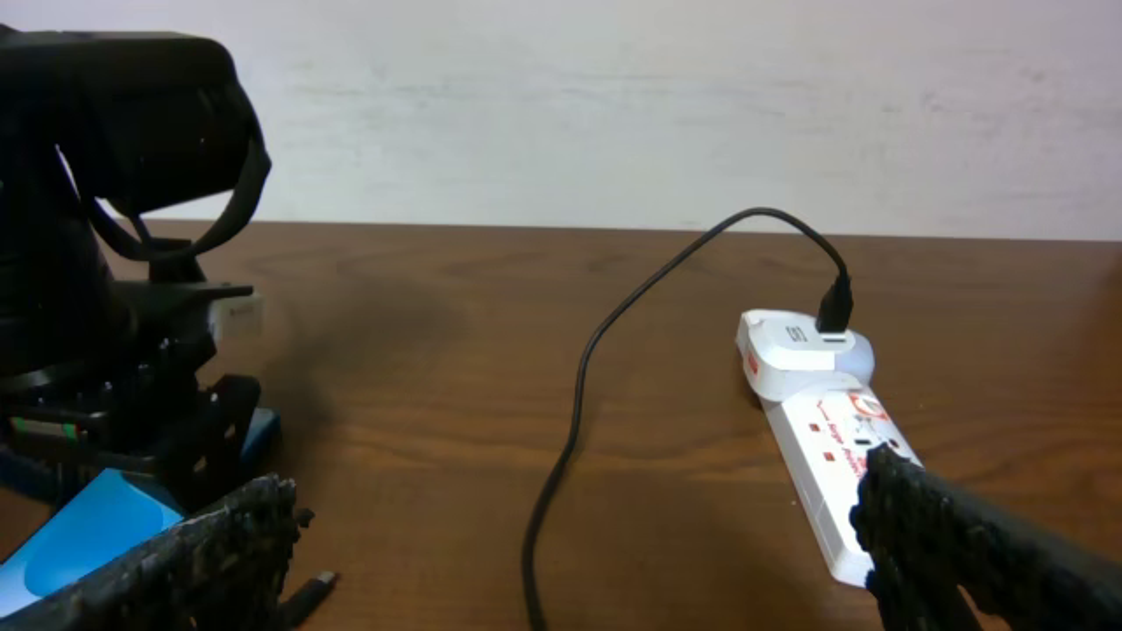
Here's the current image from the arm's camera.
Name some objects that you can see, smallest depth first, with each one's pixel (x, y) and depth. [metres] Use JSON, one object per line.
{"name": "black pen", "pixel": [314, 591], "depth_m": 0.259}
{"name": "white power strip", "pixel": [824, 418], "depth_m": 0.324}
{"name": "black usb cable", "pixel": [837, 304], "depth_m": 0.342}

